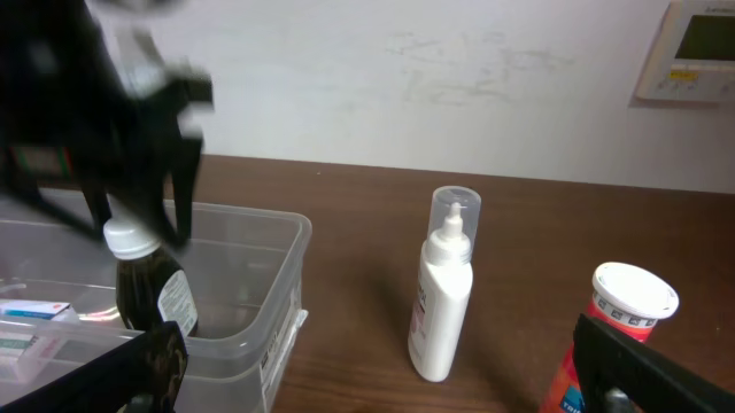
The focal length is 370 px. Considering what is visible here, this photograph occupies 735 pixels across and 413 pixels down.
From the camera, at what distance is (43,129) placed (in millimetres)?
172

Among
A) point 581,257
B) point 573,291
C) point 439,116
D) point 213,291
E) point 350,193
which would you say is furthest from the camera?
point 439,116

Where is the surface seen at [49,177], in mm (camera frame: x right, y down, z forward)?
(-156, -14, 183)

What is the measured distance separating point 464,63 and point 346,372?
453 millimetres

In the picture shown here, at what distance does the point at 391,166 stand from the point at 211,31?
0.34m

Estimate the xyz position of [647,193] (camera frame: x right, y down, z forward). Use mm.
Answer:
(453, -19, 591)

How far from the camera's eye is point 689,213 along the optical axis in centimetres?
53.5

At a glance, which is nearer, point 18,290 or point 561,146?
point 18,290

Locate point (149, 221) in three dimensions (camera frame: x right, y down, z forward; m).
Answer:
(-0.124, 0.010, 0.214)

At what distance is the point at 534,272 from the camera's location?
1.314 feet

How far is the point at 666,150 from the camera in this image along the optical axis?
0.58m

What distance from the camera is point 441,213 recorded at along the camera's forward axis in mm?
240

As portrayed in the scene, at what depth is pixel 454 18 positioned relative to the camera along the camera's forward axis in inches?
20.28

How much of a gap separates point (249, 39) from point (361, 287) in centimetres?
41.3

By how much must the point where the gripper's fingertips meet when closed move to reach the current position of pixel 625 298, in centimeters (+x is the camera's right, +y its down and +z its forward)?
(11.7, 0.7, 7.1)

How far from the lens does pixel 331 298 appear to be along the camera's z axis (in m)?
0.35

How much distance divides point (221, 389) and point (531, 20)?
0.56 metres

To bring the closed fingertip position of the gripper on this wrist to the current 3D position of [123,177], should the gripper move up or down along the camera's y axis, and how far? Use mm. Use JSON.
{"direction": "up", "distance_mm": 49}

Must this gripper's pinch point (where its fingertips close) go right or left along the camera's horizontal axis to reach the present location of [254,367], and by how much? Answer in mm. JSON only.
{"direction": "left", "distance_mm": 61}

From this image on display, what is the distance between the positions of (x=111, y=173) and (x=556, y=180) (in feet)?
2.04

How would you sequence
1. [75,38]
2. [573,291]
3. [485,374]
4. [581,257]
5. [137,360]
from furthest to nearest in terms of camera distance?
[581,257] → [573,291] → [485,374] → [75,38] → [137,360]

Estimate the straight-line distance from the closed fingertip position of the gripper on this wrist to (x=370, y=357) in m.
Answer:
0.22

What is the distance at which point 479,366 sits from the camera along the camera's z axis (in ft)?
0.96

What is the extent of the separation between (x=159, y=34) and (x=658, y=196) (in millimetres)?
814

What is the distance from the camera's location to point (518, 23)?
510 millimetres

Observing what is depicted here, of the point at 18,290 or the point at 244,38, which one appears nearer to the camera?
the point at 18,290

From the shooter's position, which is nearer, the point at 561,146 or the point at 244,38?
the point at 244,38
